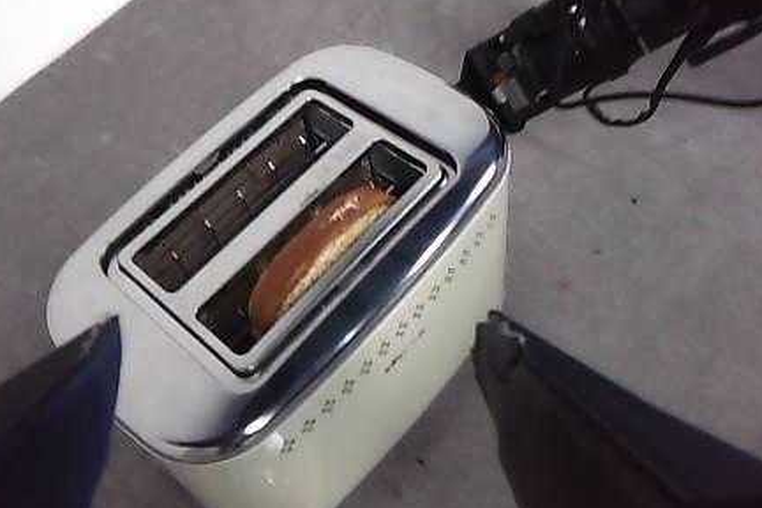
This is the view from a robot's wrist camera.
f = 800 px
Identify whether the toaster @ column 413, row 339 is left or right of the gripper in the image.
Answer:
right
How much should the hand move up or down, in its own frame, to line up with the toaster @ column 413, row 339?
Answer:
down by 0.156 metres
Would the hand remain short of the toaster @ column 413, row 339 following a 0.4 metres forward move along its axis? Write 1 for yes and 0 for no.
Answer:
0
